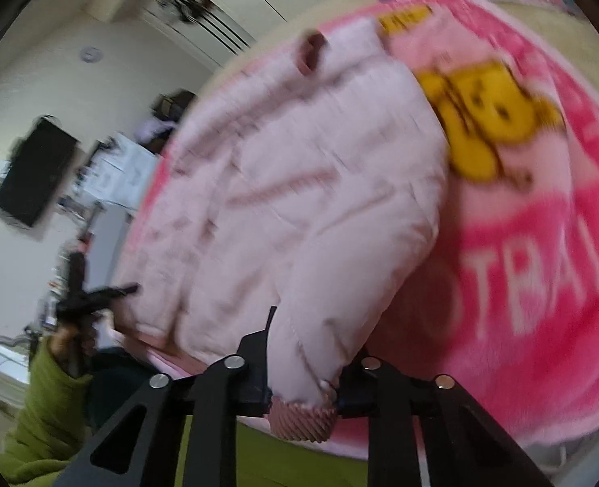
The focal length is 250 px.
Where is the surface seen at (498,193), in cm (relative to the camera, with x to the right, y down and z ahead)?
(13.9, -3.7, 13.0)

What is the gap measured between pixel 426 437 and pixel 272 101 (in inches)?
16.04

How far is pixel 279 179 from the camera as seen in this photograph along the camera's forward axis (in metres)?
0.245

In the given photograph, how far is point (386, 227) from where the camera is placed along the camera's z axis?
104mm

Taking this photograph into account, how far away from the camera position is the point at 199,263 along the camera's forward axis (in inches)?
10.59

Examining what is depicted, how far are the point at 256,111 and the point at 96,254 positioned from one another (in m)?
1.439

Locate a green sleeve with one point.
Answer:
(41,392)

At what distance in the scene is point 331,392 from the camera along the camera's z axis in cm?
7.1

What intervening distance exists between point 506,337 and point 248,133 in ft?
1.382

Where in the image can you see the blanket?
(545, 271)

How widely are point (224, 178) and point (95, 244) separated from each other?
4.628ft

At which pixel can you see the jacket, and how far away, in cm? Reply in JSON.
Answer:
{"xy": [303, 169], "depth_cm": 22.8}

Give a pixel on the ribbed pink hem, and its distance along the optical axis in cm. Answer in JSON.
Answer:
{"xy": [302, 421], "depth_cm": 6.8}

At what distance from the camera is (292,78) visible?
0.296 metres

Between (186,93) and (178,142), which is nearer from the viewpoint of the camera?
(178,142)

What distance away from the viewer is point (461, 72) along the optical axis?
185 millimetres

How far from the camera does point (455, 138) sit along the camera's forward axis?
170 millimetres

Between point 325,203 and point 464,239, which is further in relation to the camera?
point 325,203

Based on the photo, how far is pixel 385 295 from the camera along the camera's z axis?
0.308 feet

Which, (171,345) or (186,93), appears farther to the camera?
(186,93)

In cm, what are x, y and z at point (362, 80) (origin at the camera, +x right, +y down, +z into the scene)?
(7.4, -19.7, 24.4)

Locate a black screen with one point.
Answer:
(33, 174)
